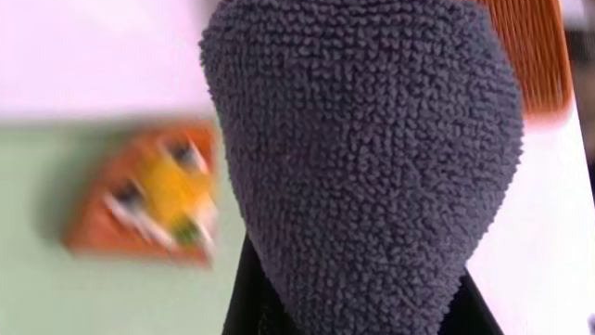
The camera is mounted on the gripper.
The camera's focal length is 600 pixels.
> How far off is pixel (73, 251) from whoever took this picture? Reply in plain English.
The depth of pixel (73, 251) is 12.8 inches.
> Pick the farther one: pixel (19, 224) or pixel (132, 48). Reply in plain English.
In terms of distance to the camera, between pixel (19, 224) and pixel (132, 48) the larger belongs to pixel (132, 48).
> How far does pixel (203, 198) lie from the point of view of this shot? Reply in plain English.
The camera sees pixel (203, 198) at a depth of 12.9 inches.
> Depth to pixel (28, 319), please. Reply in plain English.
The camera's distance to pixel (28, 319) comes out to 11.9 inches.
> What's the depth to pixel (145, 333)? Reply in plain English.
The z-distance from the camera to pixel (145, 333) is 13.5 inches.
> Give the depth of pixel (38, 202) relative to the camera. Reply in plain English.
Measured from the camera, pixel (38, 202) is 12.5 inches away.
